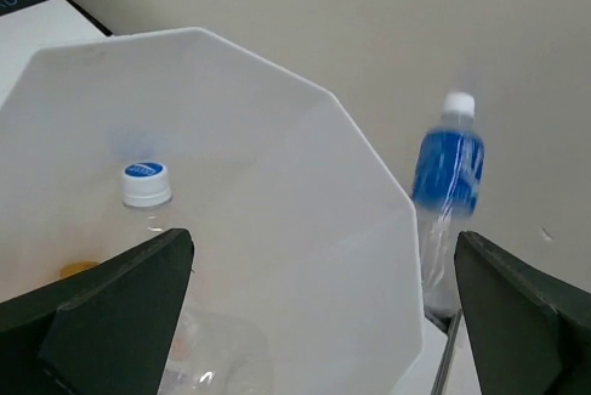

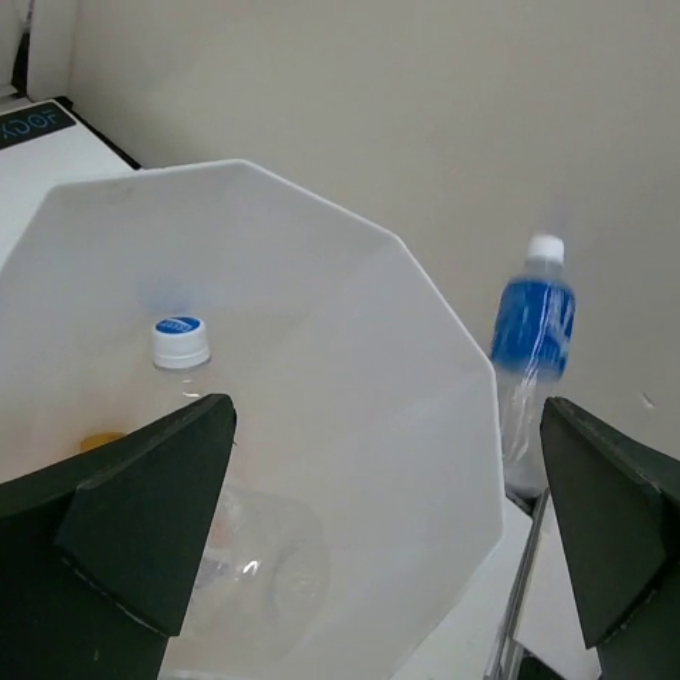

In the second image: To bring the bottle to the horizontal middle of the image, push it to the left.
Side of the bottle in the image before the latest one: right.
